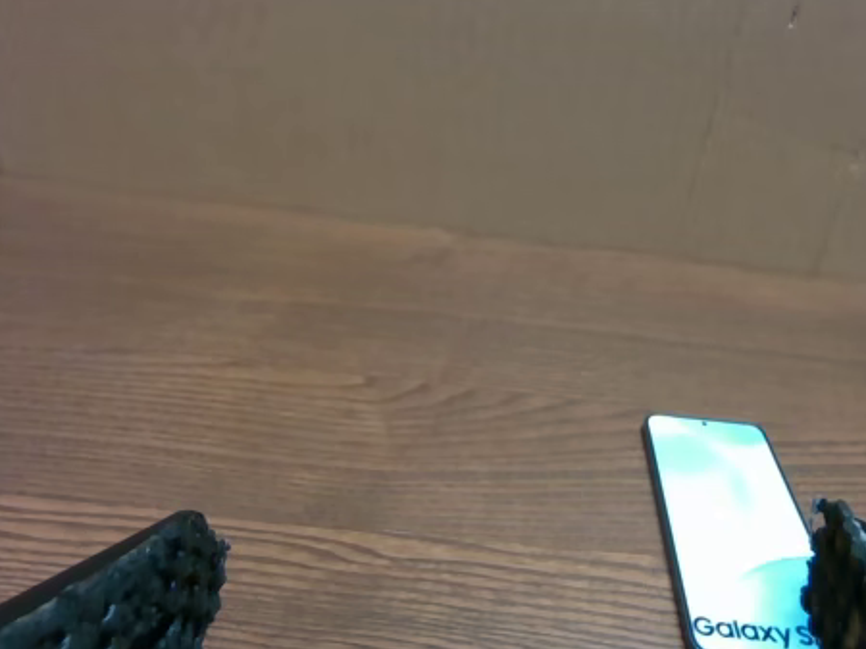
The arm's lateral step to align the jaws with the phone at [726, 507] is 10.9 cm right.
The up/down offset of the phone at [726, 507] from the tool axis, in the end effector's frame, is 16.0 cm down.
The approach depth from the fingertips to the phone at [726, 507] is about 18.2 cm.
